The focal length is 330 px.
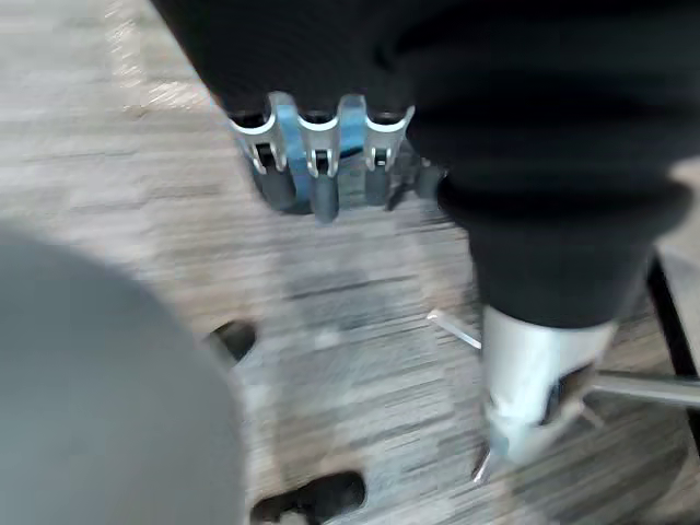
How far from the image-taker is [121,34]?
594 millimetres

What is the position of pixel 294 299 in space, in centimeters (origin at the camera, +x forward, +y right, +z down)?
(59.9, -11.7, 5.0)

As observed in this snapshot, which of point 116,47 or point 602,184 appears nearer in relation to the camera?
point 602,184

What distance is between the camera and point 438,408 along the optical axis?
646mm

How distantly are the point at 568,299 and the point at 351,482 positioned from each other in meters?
0.623

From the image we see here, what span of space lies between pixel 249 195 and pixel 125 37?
0.358 m

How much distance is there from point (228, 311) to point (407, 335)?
338 mm

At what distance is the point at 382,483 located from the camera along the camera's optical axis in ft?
1.935

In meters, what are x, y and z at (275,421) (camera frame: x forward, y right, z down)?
(0.550, -0.140, 0.249)

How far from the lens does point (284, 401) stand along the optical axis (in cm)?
56.1

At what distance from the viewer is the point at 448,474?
2.059 ft

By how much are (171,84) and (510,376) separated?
74.2 cm

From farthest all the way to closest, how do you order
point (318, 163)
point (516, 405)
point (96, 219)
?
point (96, 219), point (318, 163), point (516, 405)

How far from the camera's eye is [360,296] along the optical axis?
2.106 ft

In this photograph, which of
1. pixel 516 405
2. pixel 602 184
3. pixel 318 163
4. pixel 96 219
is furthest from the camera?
pixel 96 219

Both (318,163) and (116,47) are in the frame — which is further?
(116,47)

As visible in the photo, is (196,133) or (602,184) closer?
(602,184)

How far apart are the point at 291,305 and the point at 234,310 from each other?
0.313ft

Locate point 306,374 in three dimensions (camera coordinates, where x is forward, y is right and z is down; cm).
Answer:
(58.3, -9.3, 18.2)

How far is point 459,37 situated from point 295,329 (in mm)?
574

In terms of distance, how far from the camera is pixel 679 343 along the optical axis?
0.792 meters

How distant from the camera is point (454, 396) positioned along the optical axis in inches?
26.01

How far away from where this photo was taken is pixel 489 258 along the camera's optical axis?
0.061 metres
